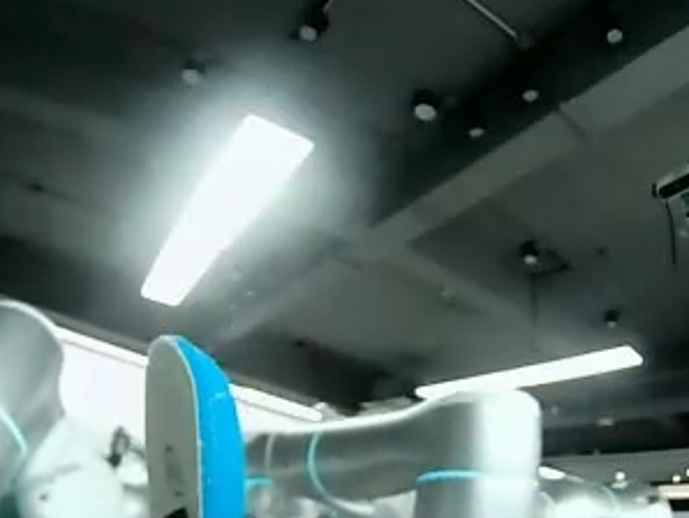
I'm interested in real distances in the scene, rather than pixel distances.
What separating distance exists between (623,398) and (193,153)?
4.572 m

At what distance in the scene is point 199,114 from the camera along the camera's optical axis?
2.242 metres

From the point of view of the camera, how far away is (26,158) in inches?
96.92

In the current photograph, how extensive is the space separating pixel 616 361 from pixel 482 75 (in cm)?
228.8

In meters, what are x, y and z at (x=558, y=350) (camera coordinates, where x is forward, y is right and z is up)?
(3.665, 1.770, -0.644)

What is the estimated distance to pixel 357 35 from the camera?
182.6 centimetres

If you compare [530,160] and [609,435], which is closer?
[530,160]

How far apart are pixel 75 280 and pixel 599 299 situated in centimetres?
404.5

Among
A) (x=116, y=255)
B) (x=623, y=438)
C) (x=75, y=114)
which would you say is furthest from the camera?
(x=623, y=438)

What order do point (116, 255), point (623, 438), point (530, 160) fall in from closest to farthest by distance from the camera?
point (530, 160)
point (116, 255)
point (623, 438)

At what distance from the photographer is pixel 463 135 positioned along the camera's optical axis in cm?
206.0

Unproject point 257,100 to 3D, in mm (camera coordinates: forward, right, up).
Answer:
(2162, -363, 739)

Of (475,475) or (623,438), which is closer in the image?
(475,475)

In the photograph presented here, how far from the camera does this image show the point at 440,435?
42.7 cm

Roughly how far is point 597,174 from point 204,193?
6.107 ft

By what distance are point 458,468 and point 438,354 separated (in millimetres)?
3794

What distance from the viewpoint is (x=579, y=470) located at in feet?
18.331

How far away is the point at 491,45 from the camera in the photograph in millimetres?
1752

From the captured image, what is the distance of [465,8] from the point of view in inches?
64.21

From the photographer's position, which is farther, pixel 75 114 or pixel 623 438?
pixel 623 438

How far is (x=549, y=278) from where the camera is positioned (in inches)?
115.58

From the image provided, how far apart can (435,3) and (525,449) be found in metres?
1.669

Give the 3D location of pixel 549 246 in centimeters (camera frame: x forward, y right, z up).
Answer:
(268.6, 120.4, 11.3)
